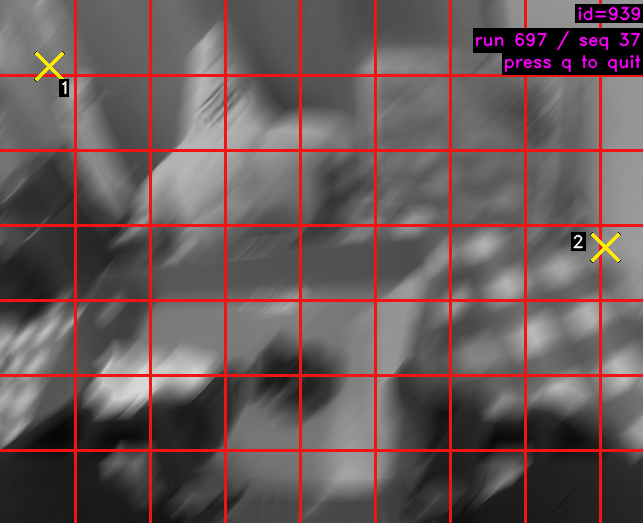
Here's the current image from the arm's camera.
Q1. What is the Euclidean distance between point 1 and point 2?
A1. 162.3 centimetres.

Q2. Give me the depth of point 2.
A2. 33.3 centimetres.

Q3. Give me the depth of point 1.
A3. 112.1 centimetres.

